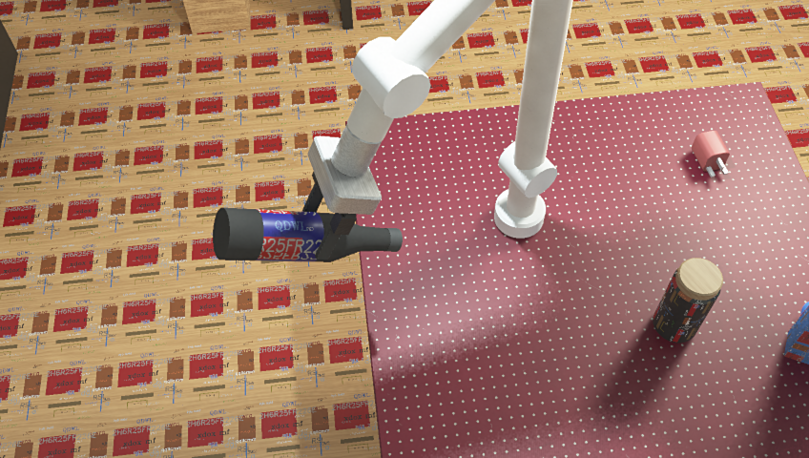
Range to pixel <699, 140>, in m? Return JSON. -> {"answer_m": 1.35}
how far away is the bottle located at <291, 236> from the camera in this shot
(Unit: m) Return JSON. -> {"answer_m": 0.99}
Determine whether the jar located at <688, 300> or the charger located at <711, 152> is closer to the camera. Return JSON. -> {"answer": "jar"}
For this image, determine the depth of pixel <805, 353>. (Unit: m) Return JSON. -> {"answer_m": 1.16}
